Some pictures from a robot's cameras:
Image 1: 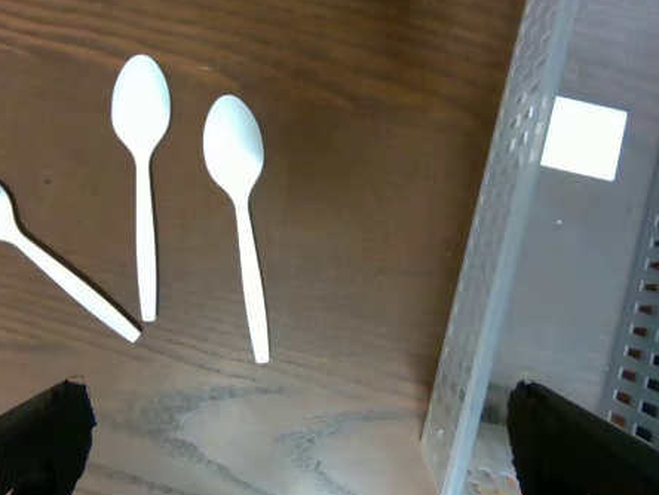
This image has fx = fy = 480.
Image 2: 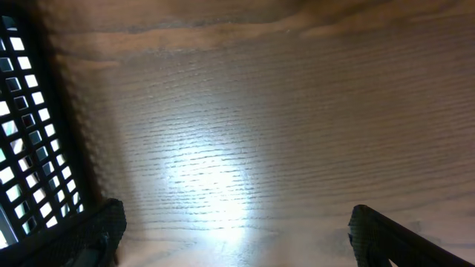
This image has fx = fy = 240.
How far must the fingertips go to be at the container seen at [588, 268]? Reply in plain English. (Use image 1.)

The container seen at [588, 268] is 0.276m away.

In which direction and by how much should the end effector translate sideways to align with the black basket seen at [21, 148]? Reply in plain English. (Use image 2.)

About 0.141m to the left.

